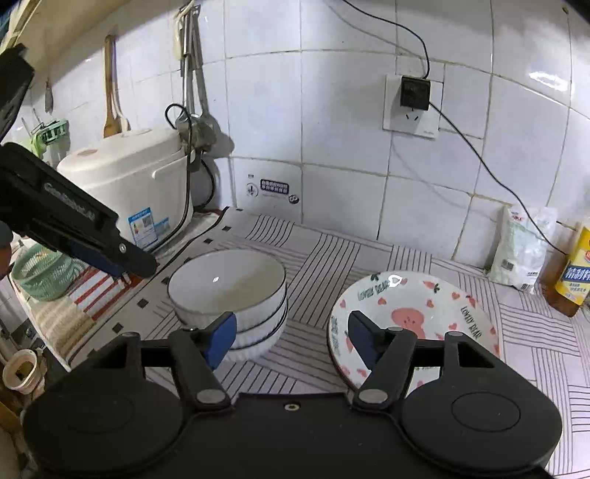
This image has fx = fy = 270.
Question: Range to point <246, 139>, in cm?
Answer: about 49.7 cm

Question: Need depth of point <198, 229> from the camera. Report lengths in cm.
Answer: about 52.9 cm

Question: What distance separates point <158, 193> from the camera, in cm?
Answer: about 42.5 cm

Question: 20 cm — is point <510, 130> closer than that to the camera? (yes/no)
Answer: no

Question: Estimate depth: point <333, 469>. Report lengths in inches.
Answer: about 1.5 in

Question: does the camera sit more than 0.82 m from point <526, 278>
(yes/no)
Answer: no

